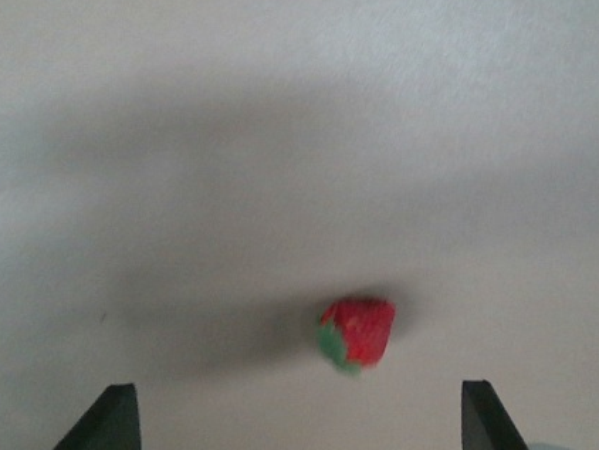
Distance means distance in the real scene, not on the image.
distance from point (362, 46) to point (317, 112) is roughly 0.034 m
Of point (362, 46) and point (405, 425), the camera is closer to point (362, 46).
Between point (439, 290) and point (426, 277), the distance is 0.009 m.
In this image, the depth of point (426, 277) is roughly 0.252 m.
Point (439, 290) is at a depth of 0.253 m.
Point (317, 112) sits 0.235 m from the camera.
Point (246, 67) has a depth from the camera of 0.231 m.
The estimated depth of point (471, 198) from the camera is 0.243 m.
